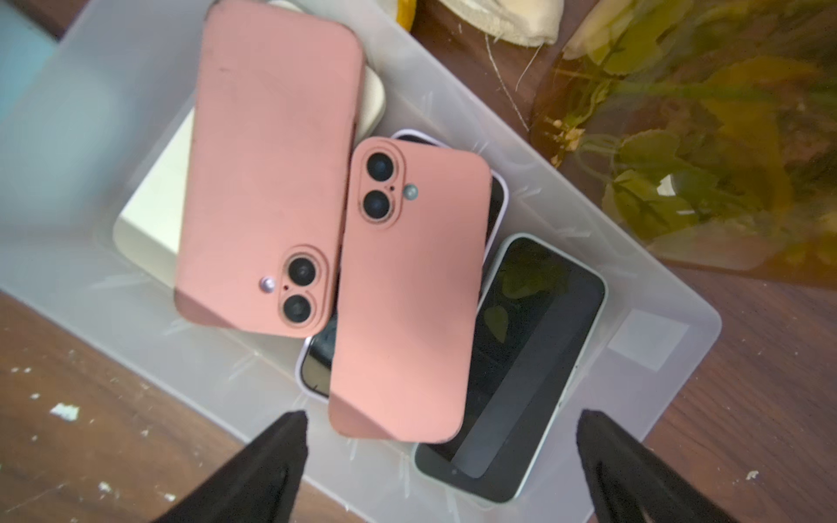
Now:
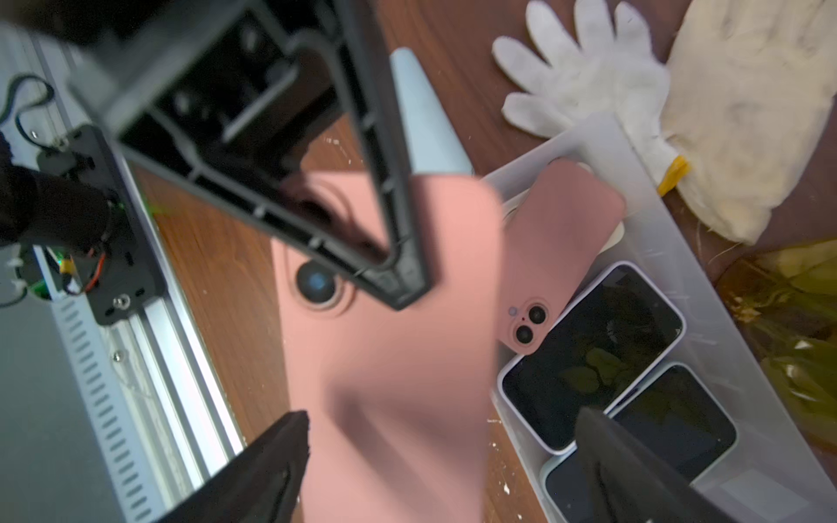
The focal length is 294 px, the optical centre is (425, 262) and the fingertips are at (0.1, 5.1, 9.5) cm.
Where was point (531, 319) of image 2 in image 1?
[296, 282]
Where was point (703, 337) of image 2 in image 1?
[529, 188]
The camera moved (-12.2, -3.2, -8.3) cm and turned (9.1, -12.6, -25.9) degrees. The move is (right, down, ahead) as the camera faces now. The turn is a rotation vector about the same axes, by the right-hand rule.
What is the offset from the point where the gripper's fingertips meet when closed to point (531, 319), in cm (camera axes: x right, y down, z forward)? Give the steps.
Same point in image 1: (296, 282)
Lens distortion: small
Without the rotation = (296, 282) rotated by (-9.1, 12.6, 25.9) degrees = (359, 284)
Disparity in x = 359 - 531 = -172 px
Pixels from centre = 359 - 425 = -66 px
Depth = (focal length * move right - pixels from centre * move ahead) / disparity = (294 * (-12.2) - (-66) * (-8.3)) / (-172) = (-3586.8 - 547.8) / (-172) = -4134.6 / (-172) = 24.0 cm
Right of the camera: about 8.7 cm
Down from the camera: about 4.4 cm
From the fingertips = (right, down, depth) - fingertips = (8.7, 4.4, 24.0) - (0.1, 5.1, 9.5) = (8.6, -0.7, 14.5) cm
Between the fingers? no
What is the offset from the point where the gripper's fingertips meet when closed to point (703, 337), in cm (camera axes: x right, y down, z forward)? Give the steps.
Same point in image 1: (529, 188)
Lens distortion: small
Without the rotation = (529, 188) rotated by (-9.1, 12.6, 25.9) degrees = (620, 302)
Disparity in x = 620 - 703 = -83 px
Pixels from centre = 620 - 425 = 195 px
Depth = (focal length * move right - pixels from centre * move ahead) / disparity = (294 * (-12.2) - 195 * (-8.3)) / (-83) = (-3586.8 - (-1618.5)) / (-83) = -1968.3 / (-83) = 23.7 cm
Right of the camera: about 22.5 cm
Down from the camera: about 5.6 cm
From the fingertips = (right, down, depth) - fingertips = (22.5, 5.6, 23.7) - (0.1, 5.1, 9.5) = (22.4, 0.5, 14.2) cm
Between the fingers? no
